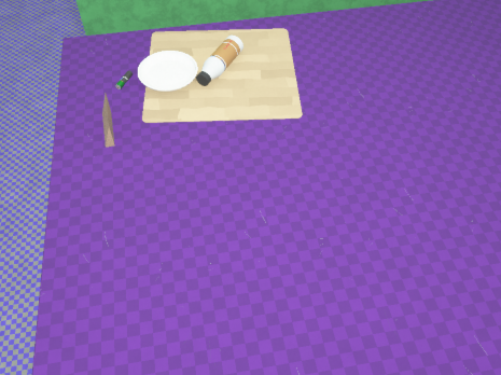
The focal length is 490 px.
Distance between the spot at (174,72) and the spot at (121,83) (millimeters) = 118
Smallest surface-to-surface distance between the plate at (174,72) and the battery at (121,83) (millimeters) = 14
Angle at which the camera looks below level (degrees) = 55
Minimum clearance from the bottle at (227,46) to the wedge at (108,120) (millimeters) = 190
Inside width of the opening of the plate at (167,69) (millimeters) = 124
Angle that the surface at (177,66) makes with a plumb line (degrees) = 88
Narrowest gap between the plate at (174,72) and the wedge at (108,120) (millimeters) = 91
